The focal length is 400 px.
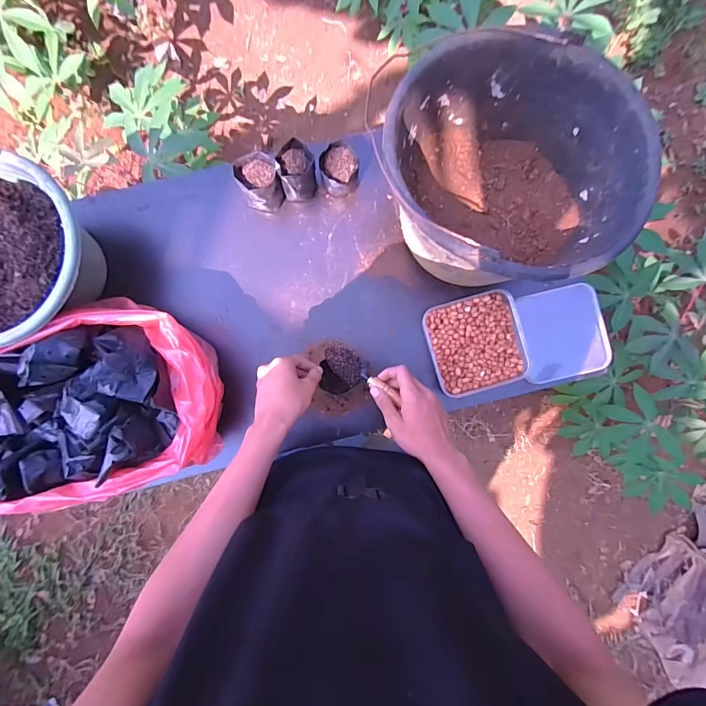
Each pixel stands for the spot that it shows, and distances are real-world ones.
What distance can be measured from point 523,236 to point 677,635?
1768 millimetres

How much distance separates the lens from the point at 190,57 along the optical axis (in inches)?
56.69

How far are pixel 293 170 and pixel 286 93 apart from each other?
106.2 cm

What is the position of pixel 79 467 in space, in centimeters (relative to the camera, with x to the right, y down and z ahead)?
(-37.2, 15.5, 54.5)

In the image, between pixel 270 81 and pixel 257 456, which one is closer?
pixel 257 456

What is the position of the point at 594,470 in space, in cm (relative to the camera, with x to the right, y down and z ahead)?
(87.7, 42.5, 145.7)

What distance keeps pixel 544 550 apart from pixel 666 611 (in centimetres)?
52.5

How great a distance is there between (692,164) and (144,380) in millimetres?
1768

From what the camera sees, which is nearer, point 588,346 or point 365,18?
point 588,346

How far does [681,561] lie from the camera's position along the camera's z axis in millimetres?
1472

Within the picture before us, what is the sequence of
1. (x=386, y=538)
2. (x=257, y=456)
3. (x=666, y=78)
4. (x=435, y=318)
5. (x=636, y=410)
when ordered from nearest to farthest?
(x=386, y=538)
(x=257, y=456)
(x=435, y=318)
(x=636, y=410)
(x=666, y=78)

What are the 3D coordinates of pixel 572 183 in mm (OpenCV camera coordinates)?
(324, -250, 593)

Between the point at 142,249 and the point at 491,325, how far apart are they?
594 millimetres

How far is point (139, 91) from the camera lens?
3.295ft

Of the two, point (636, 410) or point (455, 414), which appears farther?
point (455, 414)

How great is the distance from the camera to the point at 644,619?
1.488 m

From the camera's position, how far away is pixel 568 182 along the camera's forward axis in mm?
599

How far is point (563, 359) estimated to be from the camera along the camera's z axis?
2.216ft

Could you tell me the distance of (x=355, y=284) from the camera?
68.3 centimetres

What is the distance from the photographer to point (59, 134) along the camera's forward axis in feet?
3.681

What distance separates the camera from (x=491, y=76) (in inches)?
20.51

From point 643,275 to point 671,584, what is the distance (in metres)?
1.269

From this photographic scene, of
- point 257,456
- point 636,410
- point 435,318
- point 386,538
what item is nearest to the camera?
point 386,538
